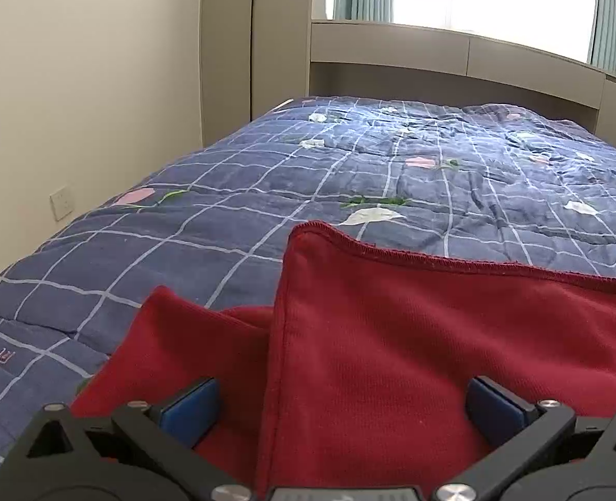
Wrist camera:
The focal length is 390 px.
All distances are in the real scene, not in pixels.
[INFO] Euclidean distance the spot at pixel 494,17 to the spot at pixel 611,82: 0.78 meters
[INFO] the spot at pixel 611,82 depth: 1.24 meters
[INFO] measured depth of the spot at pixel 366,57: 1.55 meters
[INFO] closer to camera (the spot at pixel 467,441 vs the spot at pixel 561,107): the spot at pixel 467,441
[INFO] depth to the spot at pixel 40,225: 0.95 meters
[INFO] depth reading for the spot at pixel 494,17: 1.70 meters
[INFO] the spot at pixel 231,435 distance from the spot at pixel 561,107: 1.98 meters
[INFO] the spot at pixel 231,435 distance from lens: 0.13 meters
